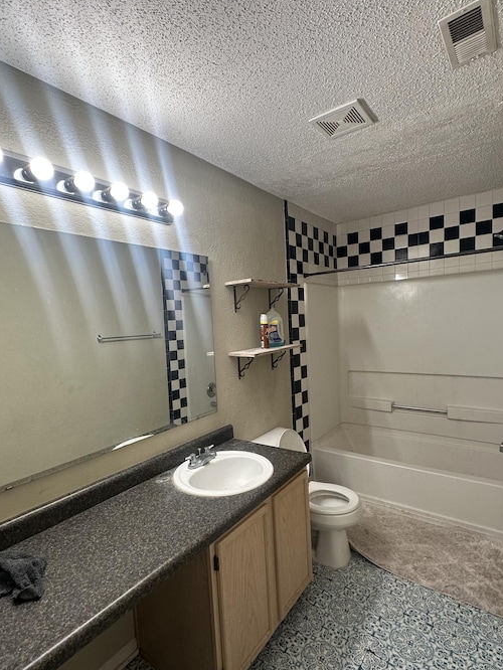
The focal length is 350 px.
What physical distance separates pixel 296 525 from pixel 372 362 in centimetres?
186

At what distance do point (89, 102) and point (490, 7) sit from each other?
4.34ft

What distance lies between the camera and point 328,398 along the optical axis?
9.95ft

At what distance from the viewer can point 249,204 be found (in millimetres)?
2176

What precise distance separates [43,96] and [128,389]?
44.2 inches

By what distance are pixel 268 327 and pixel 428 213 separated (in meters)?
1.68

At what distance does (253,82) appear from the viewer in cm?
129

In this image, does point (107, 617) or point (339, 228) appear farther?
point (339, 228)

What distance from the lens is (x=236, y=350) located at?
203 centimetres

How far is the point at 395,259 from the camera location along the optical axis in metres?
2.94

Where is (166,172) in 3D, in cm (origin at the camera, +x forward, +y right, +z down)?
(167, -40, -76)

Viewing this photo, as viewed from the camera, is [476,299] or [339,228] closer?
[476,299]

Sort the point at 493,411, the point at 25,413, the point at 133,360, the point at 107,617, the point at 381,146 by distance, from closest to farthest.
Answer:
the point at 107,617, the point at 25,413, the point at 133,360, the point at 381,146, the point at 493,411

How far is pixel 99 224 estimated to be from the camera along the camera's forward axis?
55.0 inches

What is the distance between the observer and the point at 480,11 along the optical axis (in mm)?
1039

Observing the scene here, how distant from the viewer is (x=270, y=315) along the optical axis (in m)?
2.11

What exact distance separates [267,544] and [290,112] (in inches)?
69.8

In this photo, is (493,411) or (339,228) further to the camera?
(339,228)

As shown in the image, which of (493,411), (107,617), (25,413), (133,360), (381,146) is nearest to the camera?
(107,617)

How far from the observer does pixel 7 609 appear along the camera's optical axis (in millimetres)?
810

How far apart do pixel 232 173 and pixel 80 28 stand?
1.08 m

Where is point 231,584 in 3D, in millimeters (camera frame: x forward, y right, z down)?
(1213, -73, 904)

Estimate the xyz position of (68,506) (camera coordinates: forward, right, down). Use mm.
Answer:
(1194, -653, 614)
